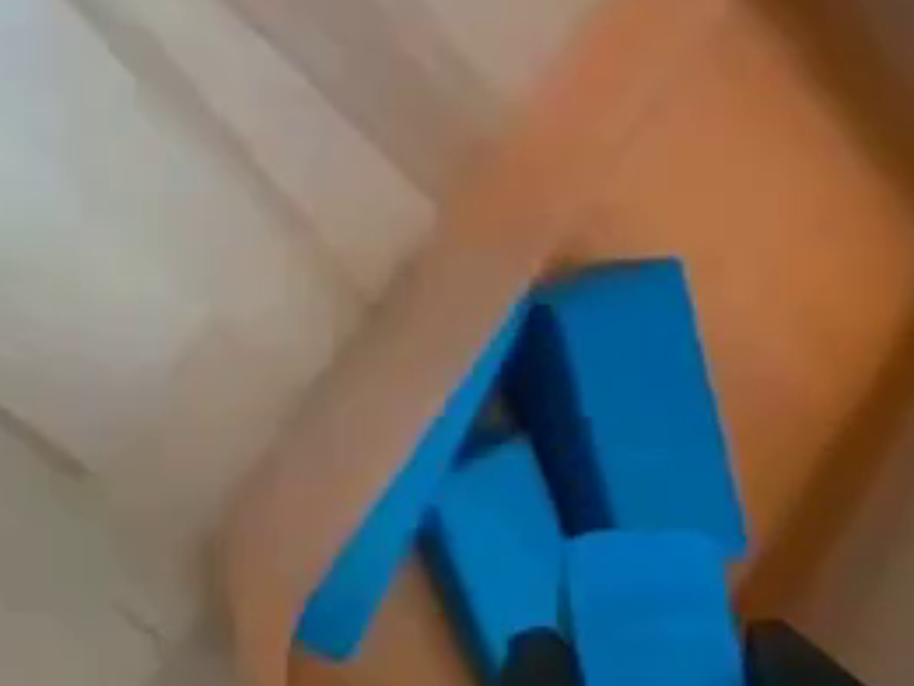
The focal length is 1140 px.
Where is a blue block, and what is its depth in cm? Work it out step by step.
Pixel: (614, 400)
Opposite edges: (536, 444), (713, 400)
Apparent size = √((713 - 536)² + (444 - 400)²) = 182 px
Actual size ≈ 3.5 cm
Distance = focal length · actual size / apparent size = 1140 · 3.5 / 182 = 21.9 cm
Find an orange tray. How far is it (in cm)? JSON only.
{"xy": [831, 117], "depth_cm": 26.1}
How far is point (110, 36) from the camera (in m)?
0.19
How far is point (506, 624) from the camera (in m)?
0.22
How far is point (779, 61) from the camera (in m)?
0.25
